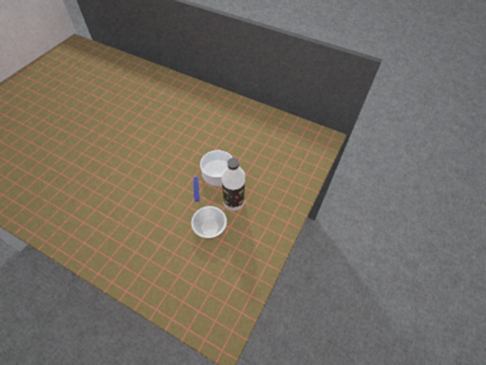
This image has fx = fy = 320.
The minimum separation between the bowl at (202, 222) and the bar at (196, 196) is 5 cm.
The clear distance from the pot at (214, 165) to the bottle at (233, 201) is 3 cm.
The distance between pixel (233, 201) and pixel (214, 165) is 18 cm.
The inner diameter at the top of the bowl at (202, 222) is 9 cm.
